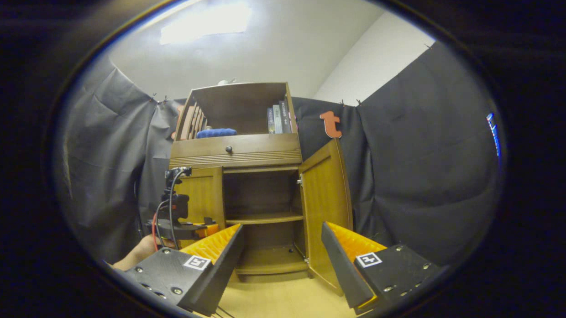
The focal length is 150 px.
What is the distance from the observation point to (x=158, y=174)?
2.188ft

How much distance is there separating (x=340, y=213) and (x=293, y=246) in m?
0.610

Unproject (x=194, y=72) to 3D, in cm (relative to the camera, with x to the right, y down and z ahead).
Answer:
(-133.9, -152.2, 155.9)

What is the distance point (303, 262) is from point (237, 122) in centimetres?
104.7

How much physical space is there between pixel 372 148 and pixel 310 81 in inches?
72.61

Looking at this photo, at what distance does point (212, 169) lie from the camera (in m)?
0.493

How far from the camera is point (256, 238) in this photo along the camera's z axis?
2.381 feet

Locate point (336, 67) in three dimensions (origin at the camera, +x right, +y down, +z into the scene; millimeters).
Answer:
(858, -1676, 1795)

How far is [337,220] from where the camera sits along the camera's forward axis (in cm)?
29.4

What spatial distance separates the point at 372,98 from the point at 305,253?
146.9cm

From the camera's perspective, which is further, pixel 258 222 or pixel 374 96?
pixel 374 96

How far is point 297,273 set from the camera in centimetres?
43.4

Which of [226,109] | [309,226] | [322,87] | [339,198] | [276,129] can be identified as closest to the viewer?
[339,198]

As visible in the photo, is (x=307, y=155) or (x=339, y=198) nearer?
(x=339, y=198)

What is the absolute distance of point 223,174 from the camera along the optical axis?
0.540m

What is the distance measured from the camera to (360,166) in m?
1.034

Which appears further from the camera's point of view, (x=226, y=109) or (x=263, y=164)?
(x=226, y=109)

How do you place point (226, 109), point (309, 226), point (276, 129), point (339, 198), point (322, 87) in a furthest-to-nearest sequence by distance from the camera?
point (322, 87) → point (226, 109) → point (276, 129) → point (309, 226) → point (339, 198)

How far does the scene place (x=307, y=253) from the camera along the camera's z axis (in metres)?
0.451

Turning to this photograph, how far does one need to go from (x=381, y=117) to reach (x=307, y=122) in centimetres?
65.2

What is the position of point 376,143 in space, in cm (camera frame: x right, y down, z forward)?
(77.0, -15.2, 102.0)

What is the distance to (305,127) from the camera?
1096 millimetres

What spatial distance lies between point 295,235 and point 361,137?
1.024 meters
